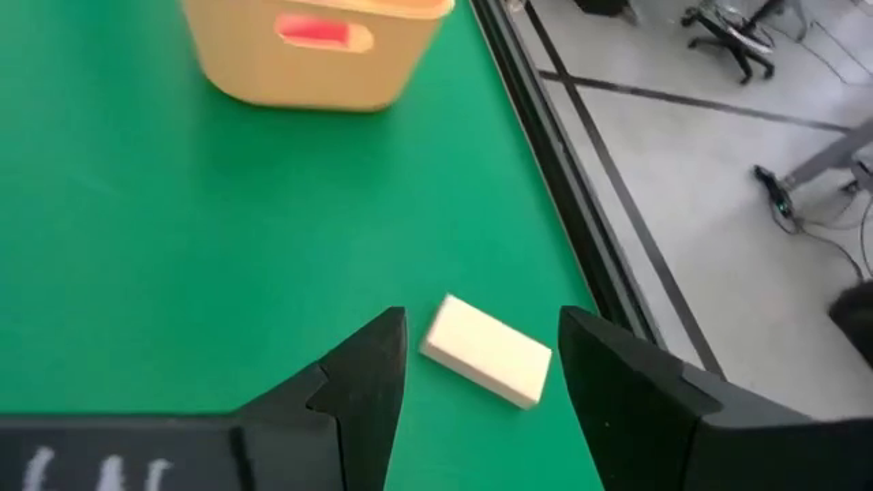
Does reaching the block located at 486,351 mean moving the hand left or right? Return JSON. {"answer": "right"}
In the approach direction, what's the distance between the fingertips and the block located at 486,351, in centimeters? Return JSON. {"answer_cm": 8.7}
